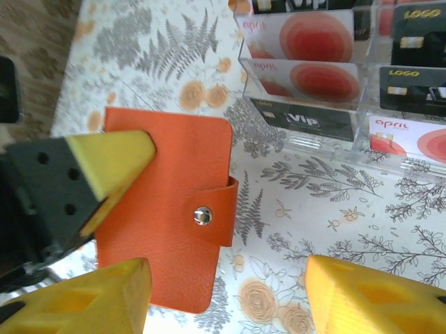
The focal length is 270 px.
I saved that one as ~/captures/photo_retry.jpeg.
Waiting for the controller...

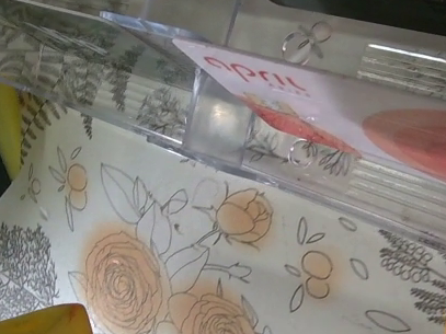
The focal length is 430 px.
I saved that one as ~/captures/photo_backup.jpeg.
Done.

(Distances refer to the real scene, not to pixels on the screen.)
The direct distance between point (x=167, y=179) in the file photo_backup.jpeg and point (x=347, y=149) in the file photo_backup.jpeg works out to 6 centimeters.
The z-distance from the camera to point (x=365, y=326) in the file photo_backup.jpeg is 11 centimeters.
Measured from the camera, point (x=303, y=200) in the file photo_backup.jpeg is 12 centimeters away.
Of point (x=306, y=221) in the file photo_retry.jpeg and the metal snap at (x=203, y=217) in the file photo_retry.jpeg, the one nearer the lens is the metal snap at (x=203, y=217) in the file photo_retry.jpeg.
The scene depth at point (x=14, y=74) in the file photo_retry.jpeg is 17 centimeters.
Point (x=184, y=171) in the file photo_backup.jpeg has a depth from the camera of 14 centimeters.
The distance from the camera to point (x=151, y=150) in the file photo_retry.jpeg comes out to 14 centimeters.
